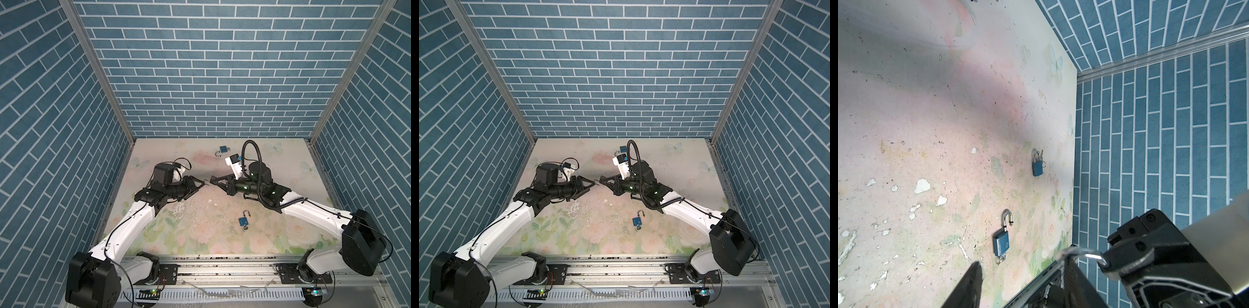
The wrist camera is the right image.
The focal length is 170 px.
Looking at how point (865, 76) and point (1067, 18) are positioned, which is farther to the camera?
point (1067, 18)

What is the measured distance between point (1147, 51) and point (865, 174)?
2.887 feet

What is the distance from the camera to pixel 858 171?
15.7cm

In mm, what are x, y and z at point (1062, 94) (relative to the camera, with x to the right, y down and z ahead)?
(63, -199, 658)

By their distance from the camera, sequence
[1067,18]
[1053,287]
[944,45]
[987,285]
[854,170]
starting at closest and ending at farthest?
[854,170]
[944,45]
[987,285]
[1053,287]
[1067,18]

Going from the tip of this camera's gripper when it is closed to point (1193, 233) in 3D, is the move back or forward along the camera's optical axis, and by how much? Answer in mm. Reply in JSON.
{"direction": "forward", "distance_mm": 70}

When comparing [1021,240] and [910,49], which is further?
[1021,240]

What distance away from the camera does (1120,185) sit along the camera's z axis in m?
0.74

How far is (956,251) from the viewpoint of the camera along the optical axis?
25.2 centimetres

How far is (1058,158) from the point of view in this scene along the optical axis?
24.36 inches

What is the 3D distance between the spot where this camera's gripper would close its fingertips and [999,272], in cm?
31.6

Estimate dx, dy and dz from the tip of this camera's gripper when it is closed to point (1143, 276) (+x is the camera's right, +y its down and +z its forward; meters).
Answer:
(0.069, 0.007, 0.013)

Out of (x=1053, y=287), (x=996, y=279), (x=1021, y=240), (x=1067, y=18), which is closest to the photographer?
(x=996, y=279)

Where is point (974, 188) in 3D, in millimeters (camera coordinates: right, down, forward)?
(-123, 58, 289)

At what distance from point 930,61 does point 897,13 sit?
0.174 feet

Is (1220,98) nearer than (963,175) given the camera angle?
No

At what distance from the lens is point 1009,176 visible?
37.5cm

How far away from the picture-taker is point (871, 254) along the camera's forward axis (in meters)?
0.16

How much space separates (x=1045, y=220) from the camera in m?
0.52

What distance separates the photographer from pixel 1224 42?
65.5 cm

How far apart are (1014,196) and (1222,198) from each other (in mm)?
660

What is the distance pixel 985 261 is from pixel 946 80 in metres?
0.30

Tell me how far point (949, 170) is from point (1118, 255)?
9.49 inches

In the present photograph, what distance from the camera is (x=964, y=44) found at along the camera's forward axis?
0.939 ft

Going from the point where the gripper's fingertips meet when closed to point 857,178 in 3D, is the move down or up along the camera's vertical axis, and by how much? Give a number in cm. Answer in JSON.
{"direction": "up", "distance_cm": 3.5}

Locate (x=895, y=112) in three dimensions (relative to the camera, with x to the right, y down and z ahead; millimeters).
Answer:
(-179, -47, 191)

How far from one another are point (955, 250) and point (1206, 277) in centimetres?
28.7
